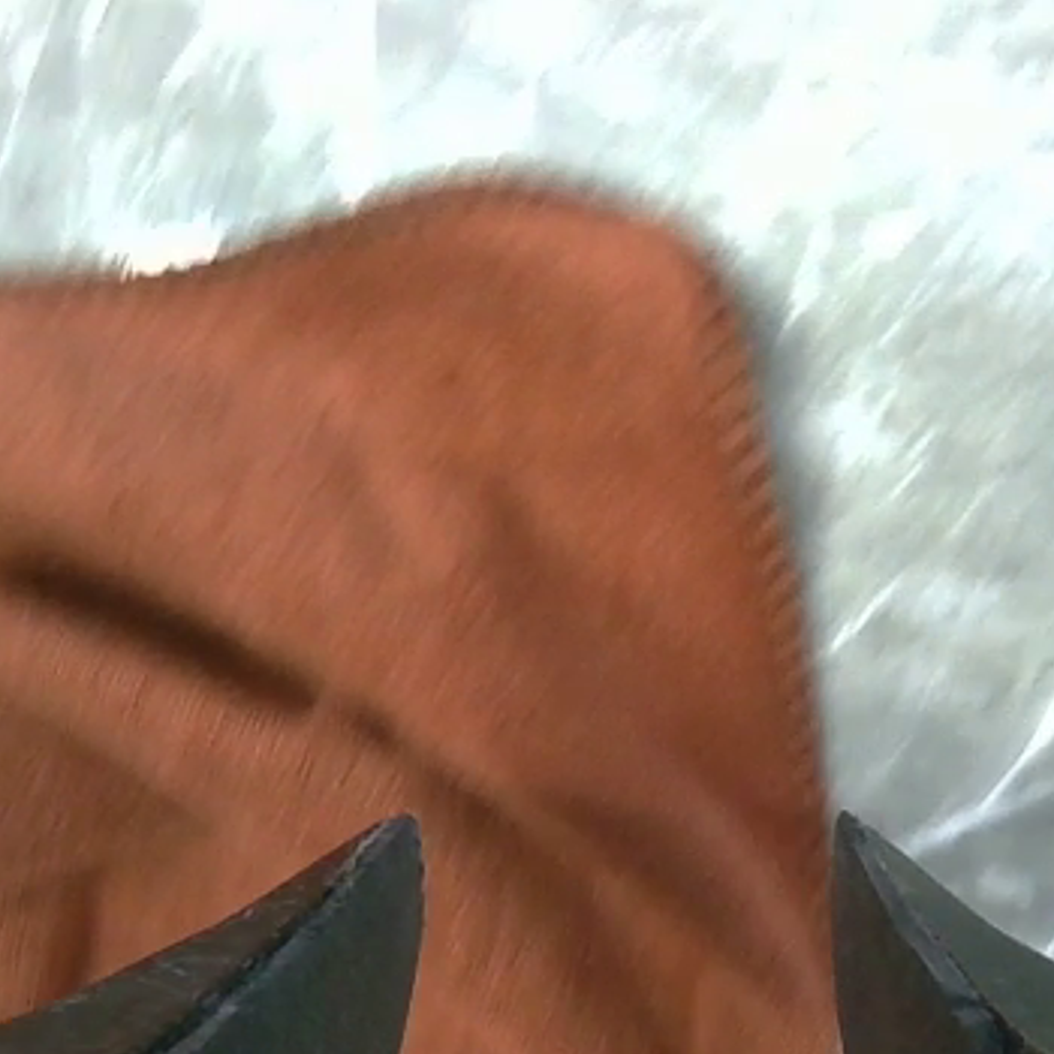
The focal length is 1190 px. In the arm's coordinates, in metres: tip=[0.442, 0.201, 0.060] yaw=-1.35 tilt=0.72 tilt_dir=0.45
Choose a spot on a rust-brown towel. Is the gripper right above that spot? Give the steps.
Rust-brown towel: pixel (91, 591)
Going straight down, the gripper lands at: (674, 787)
Gap right in the image ~ -0.085 m
Gap up in the image ~ 0.030 m
Image right, in the arm's axes = (cos(yaw), sin(yaw)) = (cos(-1.35), sin(-1.35)) = (0.219, -0.976)
Image up, in the arm's axes = (-sin(yaw), cos(yaw)) = (0.976, 0.219)
Move = gap right * image right + gap up * image up = -0.085 * (0.219, -0.976) + 0.030 * (0.976, 0.219) = (0.011, 0.090) m
Target = tip + move = (0.442, 0.201) + (0.011, 0.090) = (0.453, 0.291) m
Length of the move = sqrt(0.011**2 + 0.090**2) = 0.091 m
Lined up (within 0.02 m)? 0.091 >= 0.02, so no
